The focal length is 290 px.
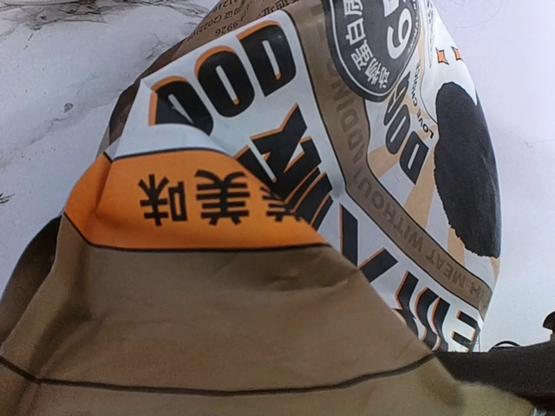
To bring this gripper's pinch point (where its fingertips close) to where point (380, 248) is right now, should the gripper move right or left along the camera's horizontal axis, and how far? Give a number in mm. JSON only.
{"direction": "right", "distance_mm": 41}

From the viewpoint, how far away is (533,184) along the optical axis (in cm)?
40.9

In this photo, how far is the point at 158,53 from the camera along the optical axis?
0.515 ft

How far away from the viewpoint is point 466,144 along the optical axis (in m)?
0.15

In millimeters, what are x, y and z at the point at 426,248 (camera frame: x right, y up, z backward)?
(72, -17, -134)

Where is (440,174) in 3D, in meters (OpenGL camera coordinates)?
(0.085, 0.021, -0.142)

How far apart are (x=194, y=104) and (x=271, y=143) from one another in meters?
0.03

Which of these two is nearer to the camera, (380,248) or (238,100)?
(238,100)

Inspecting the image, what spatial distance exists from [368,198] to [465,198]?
2.95 inches

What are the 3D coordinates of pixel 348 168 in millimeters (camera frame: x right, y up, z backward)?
(24, 17, -105)

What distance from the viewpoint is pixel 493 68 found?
397mm

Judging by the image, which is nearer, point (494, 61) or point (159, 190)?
point (159, 190)

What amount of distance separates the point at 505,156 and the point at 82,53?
24.39 inches

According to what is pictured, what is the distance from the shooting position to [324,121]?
0.283 ft

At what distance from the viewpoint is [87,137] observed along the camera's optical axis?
0.12 m

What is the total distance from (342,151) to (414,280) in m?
0.08

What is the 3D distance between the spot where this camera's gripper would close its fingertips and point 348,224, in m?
0.06

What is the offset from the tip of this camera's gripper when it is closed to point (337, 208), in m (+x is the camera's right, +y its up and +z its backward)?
(0.020, 0.055, -0.016)

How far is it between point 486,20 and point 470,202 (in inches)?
19.58

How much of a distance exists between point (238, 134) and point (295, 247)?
0.111ft

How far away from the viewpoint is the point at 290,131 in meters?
0.08

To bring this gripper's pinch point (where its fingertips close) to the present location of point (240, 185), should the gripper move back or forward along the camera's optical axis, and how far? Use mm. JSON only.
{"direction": "back", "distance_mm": 39}

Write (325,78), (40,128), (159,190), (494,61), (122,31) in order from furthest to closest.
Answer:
1. (494,61)
2. (122,31)
3. (40,128)
4. (325,78)
5. (159,190)

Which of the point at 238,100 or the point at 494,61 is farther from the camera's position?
the point at 494,61

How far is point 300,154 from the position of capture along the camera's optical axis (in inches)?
3.44

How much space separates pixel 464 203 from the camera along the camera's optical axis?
14.6 centimetres

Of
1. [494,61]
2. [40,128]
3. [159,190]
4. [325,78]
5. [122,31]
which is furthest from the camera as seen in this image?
[494,61]
